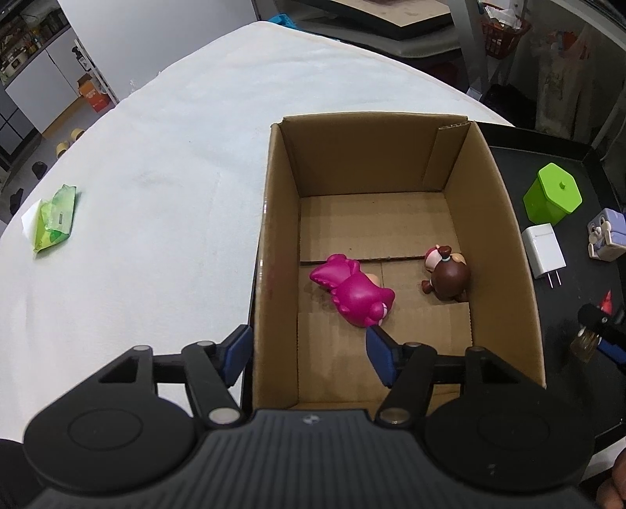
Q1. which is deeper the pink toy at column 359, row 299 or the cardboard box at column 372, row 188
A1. cardboard box

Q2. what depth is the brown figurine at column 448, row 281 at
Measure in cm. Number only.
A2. 18.6

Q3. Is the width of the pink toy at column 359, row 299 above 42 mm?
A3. no

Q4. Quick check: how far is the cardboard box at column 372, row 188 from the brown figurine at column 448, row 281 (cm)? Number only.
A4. 10.5

